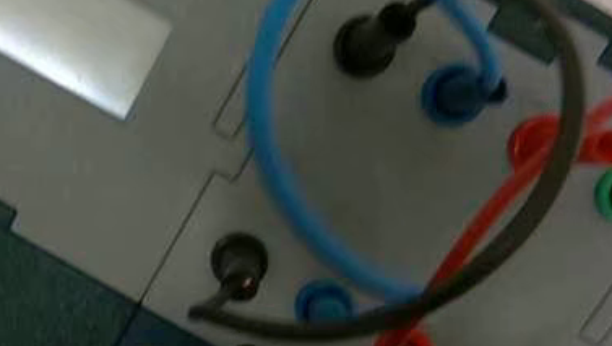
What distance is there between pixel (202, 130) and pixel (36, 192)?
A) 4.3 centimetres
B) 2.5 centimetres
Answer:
A
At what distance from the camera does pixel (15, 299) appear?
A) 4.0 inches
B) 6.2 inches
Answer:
B
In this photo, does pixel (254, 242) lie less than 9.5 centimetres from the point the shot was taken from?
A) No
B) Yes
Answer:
A
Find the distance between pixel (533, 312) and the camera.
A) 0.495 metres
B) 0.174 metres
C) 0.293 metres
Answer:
B
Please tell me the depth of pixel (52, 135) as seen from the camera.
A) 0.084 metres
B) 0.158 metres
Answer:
B
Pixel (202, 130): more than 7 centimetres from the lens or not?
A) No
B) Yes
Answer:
B
